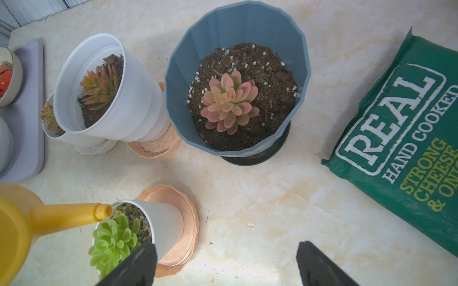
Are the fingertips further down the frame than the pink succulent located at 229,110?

yes

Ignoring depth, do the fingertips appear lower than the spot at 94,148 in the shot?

yes

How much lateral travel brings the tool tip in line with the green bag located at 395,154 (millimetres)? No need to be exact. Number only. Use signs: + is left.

-191

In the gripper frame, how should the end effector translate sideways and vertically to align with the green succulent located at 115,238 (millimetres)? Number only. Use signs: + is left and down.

122, 67

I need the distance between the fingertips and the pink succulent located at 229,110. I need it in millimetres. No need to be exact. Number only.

117

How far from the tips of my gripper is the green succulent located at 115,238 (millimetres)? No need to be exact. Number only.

149

